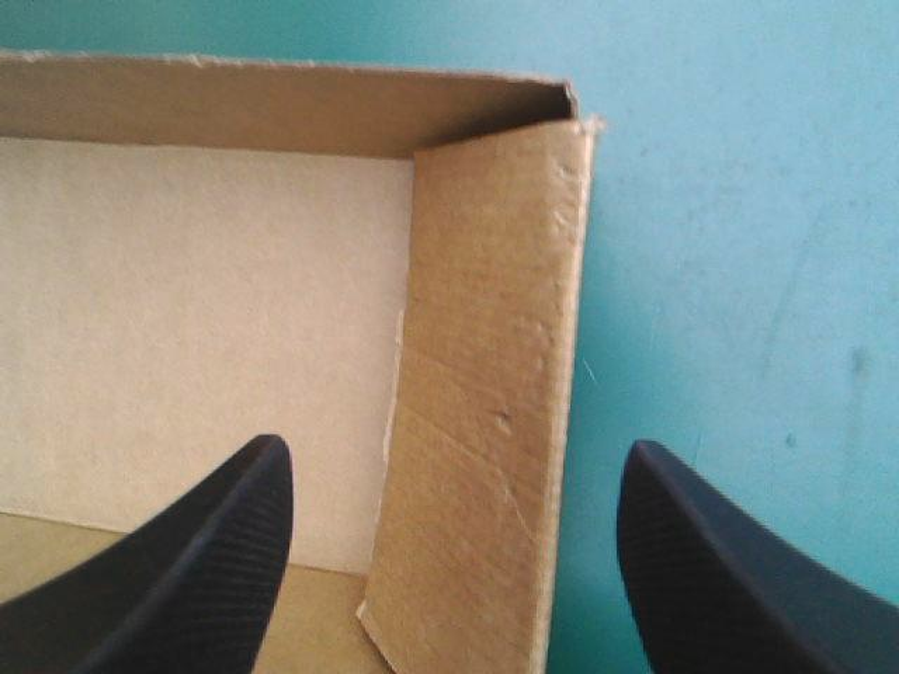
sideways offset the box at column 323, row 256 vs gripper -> Left: 5.4 centimeters.
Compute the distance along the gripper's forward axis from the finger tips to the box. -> Around 17.8 centimeters.
